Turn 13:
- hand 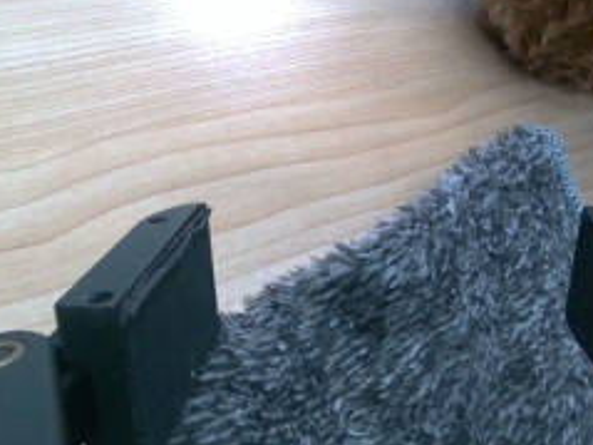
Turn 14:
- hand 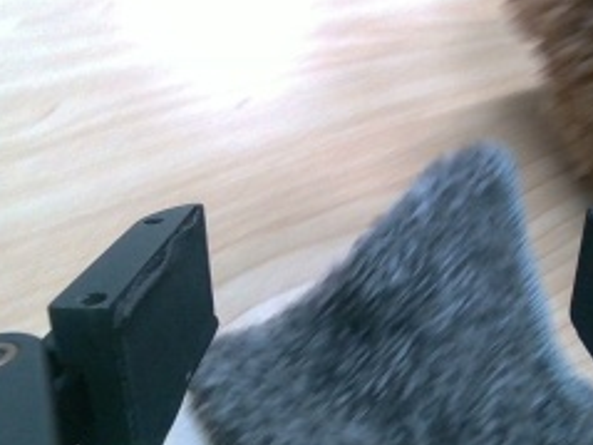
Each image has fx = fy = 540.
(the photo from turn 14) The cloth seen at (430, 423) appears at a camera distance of 15.9 cm.
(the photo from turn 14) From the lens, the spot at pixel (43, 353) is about 7.4 cm away.
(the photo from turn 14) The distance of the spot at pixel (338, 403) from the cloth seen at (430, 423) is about 2.9 cm.
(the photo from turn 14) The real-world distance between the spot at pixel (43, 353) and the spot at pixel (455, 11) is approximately 27.3 cm.
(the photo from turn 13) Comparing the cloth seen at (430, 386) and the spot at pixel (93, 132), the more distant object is the spot at pixel (93, 132).
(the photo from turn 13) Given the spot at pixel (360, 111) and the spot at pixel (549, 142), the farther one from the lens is the spot at pixel (360, 111).
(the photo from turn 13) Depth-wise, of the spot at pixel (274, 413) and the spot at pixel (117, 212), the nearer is the spot at pixel (274, 413).
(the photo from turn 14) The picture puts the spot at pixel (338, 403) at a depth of 16.5 cm.
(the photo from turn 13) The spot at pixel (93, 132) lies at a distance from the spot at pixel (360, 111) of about 8.7 cm.
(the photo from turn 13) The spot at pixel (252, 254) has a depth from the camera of 15.4 cm.
